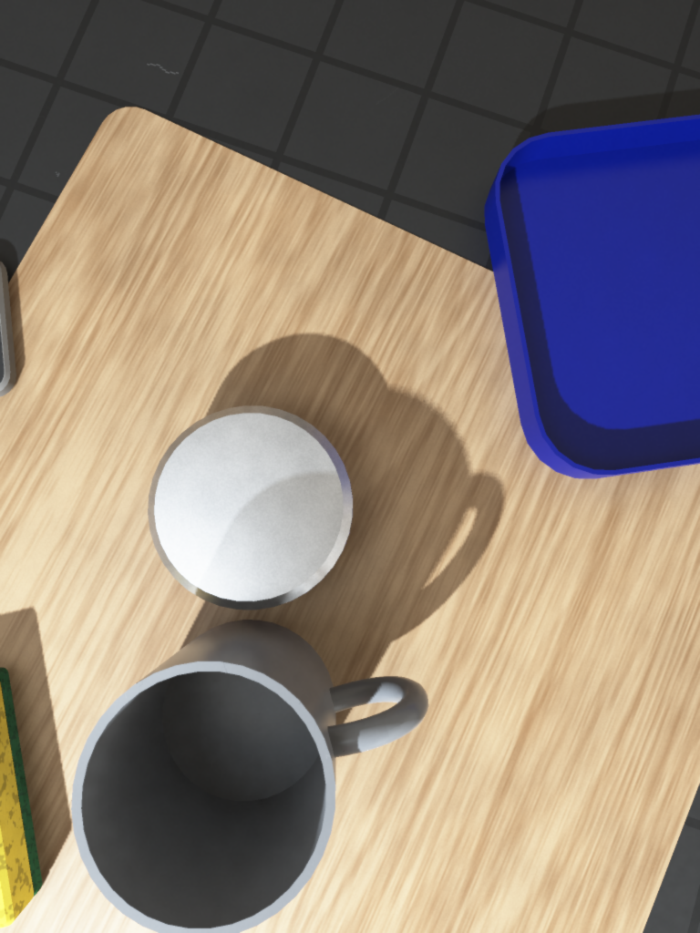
The surface at [549, 563] and the mug seen at [223, 777] sit about 18 cm from each other.
Measured from the camera, the mug seen at [223, 777] is 25 cm away.
The distance from the camera to the can seen at [250, 507] comes out to 23 cm.
The z-distance from the camera to the surface at [30, 589] is 26 cm.
